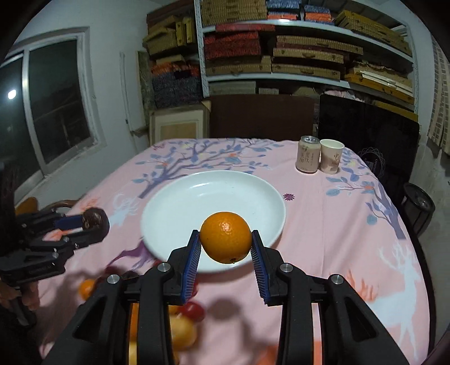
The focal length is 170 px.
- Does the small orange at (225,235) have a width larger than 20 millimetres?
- Yes.
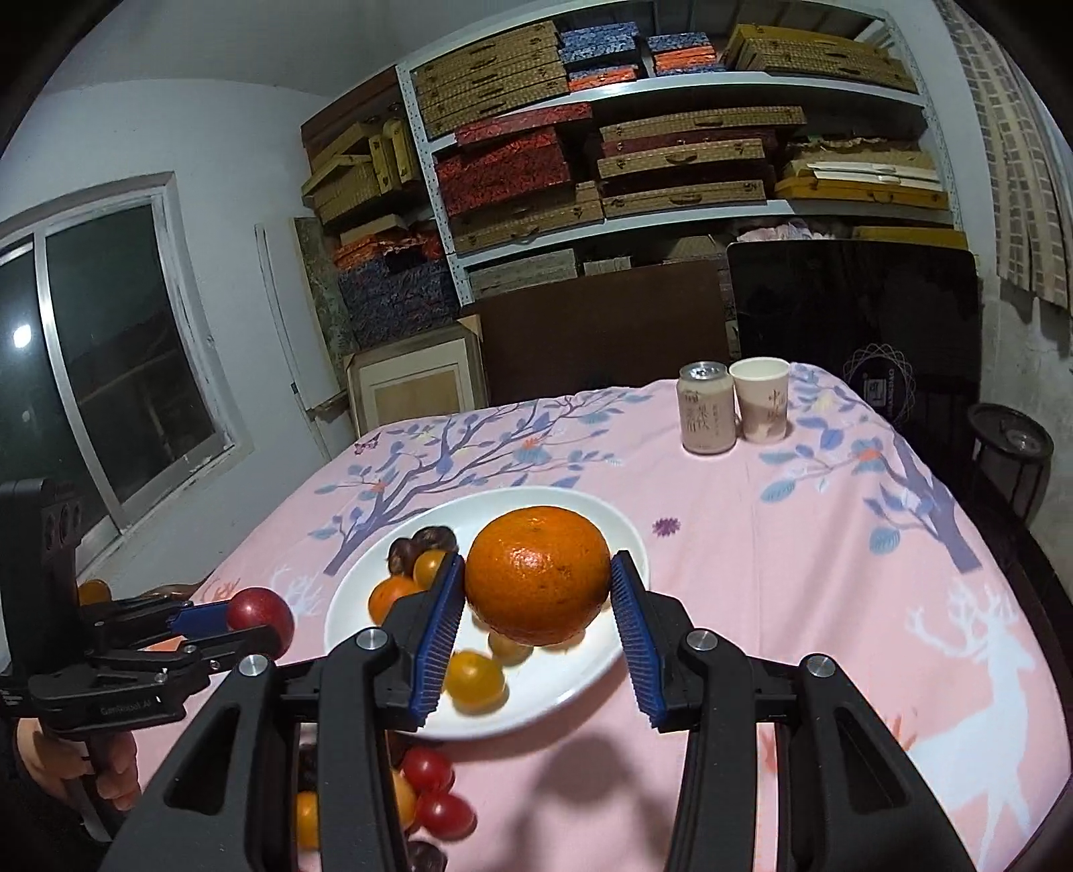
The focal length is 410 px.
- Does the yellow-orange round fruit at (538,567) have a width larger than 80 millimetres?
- No.
